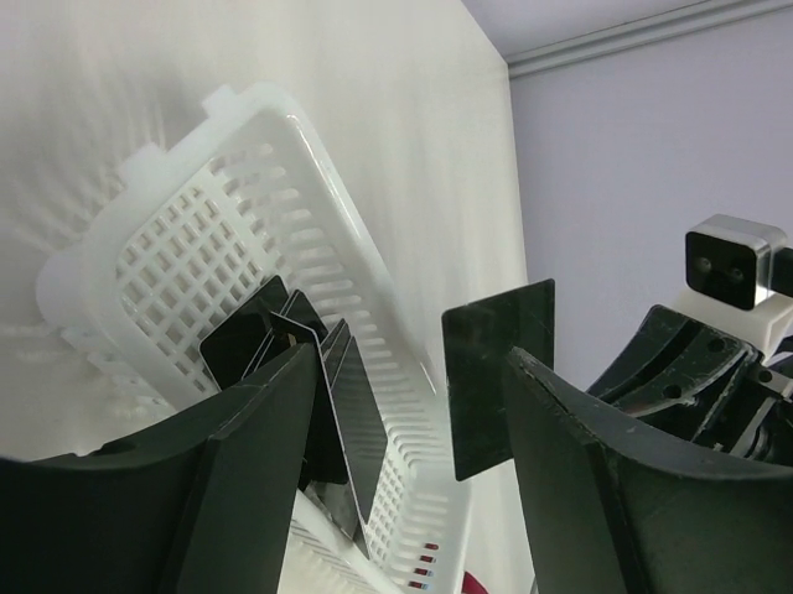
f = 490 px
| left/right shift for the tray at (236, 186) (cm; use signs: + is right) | -6.6 |
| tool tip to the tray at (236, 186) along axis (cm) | 7.1 |
